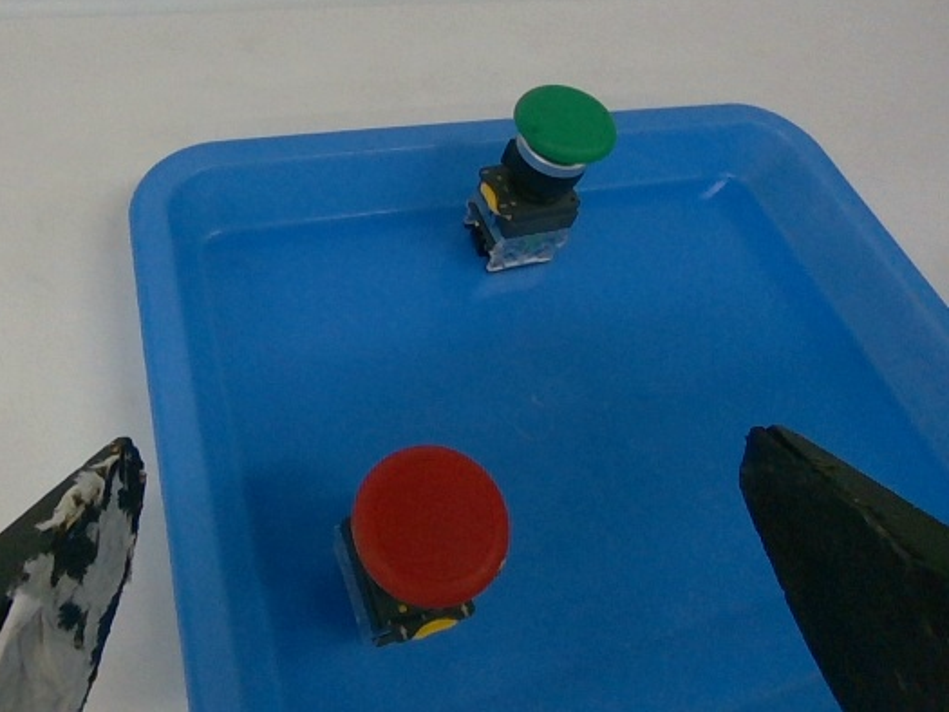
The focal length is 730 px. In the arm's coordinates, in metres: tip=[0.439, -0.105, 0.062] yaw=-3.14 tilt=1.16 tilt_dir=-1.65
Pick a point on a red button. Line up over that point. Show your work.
Red button: pixel (427, 526)
Where the gripper would land: (332, 649)
Gap right in the image ~ 0.015 m
Gap up in the image ~ 0.016 m
Image right, in the arm's axes = (cos(yaw), sin(yaw)) = (cos(-3.14), sin(-3.14)) = (-1.000, -0.002)
Image up, in the arm's axes = (-sin(yaw), cos(yaw)) = (0.002, -1.000)
Move = gap right * image right + gap up * image up = 0.015 * (-1.000, -0.002) + 0.016 * (0.002, -1.000) = (-0.015, -0.016) m
Target = tip + move = (0.439, -0.105) + (-0.015, -0.016) = (0.424, -0.121) m
Distance to move = sqrt((-0.015)**2 + (-0.016)**2) = 0.022 m
Lined up already (within 0.02 m)? 0.022 >= 0.02, so no
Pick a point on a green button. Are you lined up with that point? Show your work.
Green button: pixel (564, 125)
Where the gripper would land: (332, 649)
Gap right in the image ~ 0.073 m
Gap up in the image ~ 0.166 m
Image right, in the arm's axes = (cos(yaw), sin(yaw)) = (cos(-3.14), sin(-3.14)) = (-1.000, -0.002)
Image up, in the arm's axes = (-sin(yaw), cos(yaw)) = (0.002, -1.000)
Move = gap right * image right + gap up * image up = 0.073 * (-1.000, -0.002) + 0.166 * (0.002, -1.000) = (-0.073, -0.166) m
Target = tip + move = (0.439, -0.105) + (-0.073, -0.166) = (0.366, -0.271) m
Distance to move = sqrt((-0.073)**2 + (-0.166)**2) = 0.181 m
Lined up (within 0.02 m)? 0.181 >= 0.02, so no
